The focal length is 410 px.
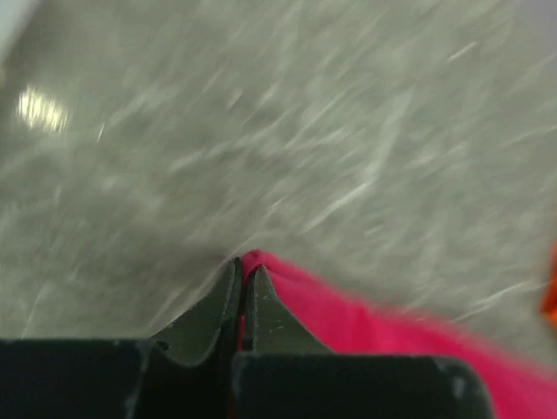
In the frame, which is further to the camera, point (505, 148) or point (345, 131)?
point (505, 148)

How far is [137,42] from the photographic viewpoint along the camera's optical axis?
25.0 centimetres

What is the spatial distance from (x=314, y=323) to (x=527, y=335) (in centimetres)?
42.1

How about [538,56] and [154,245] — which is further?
[538,56]

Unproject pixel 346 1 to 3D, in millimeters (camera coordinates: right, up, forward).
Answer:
(53, 164, 327)

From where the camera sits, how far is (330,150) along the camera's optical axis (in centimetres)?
33.9

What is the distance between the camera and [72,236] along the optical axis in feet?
0.80

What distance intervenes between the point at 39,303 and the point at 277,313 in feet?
0.67

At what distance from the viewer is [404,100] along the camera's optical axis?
0.38 metres

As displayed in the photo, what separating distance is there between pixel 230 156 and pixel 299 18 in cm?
11.7

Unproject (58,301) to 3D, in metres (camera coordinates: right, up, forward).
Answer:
(-0.136, -0.057, 0.244)

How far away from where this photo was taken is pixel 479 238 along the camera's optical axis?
1.539ft

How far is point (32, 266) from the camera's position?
23.4cm

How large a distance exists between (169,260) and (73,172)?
0.08 meters

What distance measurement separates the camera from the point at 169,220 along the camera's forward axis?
10.80 inches

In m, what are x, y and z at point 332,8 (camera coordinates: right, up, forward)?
(0.042, 0.156, 0.322)

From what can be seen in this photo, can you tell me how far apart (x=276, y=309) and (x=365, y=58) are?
0.978 feet

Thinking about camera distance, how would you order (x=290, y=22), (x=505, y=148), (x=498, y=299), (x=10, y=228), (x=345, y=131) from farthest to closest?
1. (x=498, y=299)
2. (x=505, y=148)
3. (x=345, y=131)
4. (x=290, y=22)
5. (x=10, y=228)

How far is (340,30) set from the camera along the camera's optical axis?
0.33 metres

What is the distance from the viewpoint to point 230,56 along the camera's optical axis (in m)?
0.28

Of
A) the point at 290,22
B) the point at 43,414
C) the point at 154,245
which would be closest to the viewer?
the point at 43,414

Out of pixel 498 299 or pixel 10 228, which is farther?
pixel 498 299

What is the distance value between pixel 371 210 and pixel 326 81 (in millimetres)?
120
